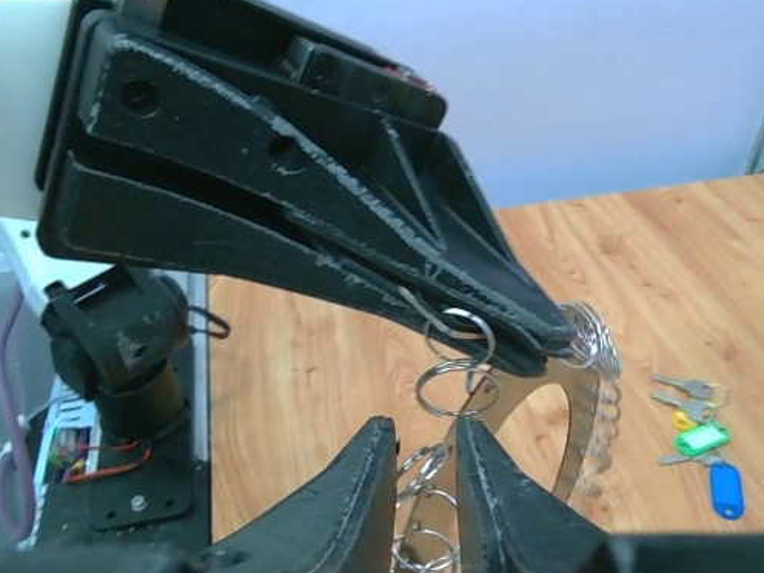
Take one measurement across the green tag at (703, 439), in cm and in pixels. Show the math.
Real size ~ 4.3 cm
Edge pixels: (678, 449), (726, 430)
Size in the image = sqrt((726 - 678)**2 + (449 - 430)**2) = 52 px
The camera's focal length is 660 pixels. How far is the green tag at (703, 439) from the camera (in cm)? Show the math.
Depth = focal length * real size / size in the image = 660 * 4.3 / 52 = 54.6 cm
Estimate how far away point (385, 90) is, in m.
0.18
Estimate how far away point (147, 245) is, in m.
0.16
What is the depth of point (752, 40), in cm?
76.8
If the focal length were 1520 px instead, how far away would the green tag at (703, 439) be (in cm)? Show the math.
Depth = focal length * real size / size in the image = 1520 * 4.3 / 52 = 125.7 cm
